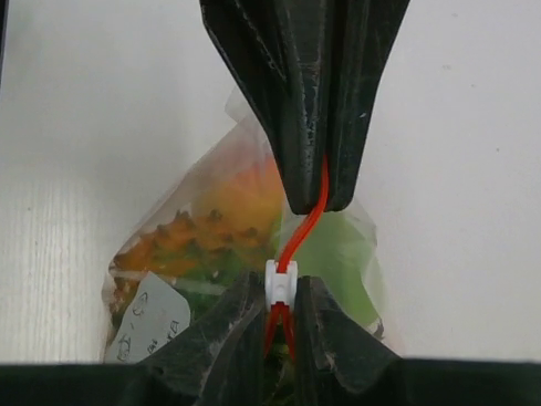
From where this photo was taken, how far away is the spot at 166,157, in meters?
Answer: I'd say 0.426 m.
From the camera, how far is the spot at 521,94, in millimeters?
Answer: Close to 521 mm.
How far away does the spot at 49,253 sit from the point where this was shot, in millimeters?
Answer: It's 383 mm away.
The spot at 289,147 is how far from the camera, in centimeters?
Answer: I'd say 14.5 cm.
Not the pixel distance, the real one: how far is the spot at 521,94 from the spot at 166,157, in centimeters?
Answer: 39.0 cm or so.
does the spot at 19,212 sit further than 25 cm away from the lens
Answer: Yes.
